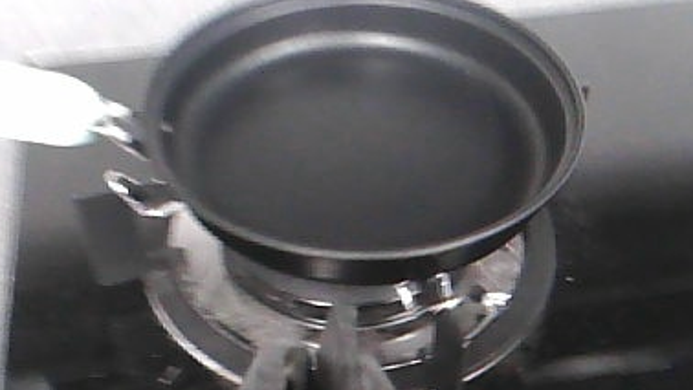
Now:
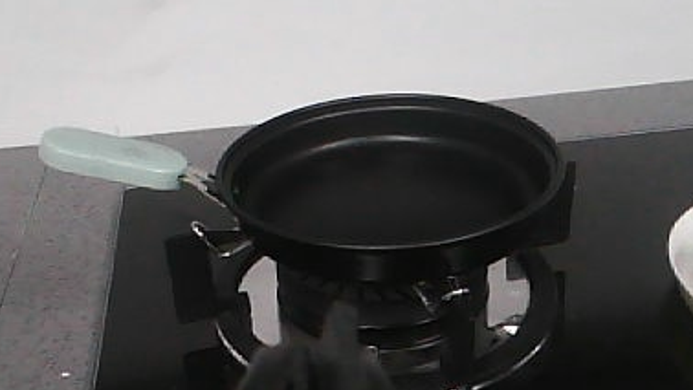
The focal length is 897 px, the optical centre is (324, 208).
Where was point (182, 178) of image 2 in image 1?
[93, 128]
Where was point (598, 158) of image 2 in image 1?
[597, 35]
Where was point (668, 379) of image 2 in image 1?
[678, 368]
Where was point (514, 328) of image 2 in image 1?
[506, 297]
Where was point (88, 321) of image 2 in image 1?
out of view
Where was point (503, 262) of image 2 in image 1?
hidden
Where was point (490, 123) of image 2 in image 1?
[489, 34]
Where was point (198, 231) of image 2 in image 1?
[121, 188]
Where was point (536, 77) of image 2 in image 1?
out of view
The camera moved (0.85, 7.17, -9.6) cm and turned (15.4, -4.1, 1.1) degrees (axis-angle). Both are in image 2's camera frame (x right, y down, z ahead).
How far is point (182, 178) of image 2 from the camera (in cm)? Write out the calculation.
In image 1: (93, 128)
Lens distortion: small
With the camera's turn undone = (93, 128) rotated by (-15.4, 4.1, -1.1) degrees = (159, 374)
Disparity in y = 374 - 178 = 196 px
Pixels from centre = 374 - 208 = 166 px
Depth = (focal length * move down - pixels from centre * move ahead) / disparity = (897 * 7.17 - 166 * (-9.6)) / 196 = (6431.49 - (-1593.6)) / 196 = 8025.09 / 196 = 40.9 cm
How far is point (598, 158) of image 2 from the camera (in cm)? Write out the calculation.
In image 1: (597, 35)
Lens distortion: small
With the camera's turn undone = (597, 35) rotated by (-15.4, 4.1, -1.1) degrees = (663, 271)
Disparity in y = 271 - 158 = 113 px
Pixels from centre = 271 - 208 = 63 px
Depth = (focal length * move down - pixels from centre * move ahead) / disparity = (897 * 7.17 - 63 * (-9.6)) / 113 = (6431.49 - (-604.8)) / 113 = 7036.29 / 113 = 62.3 cm
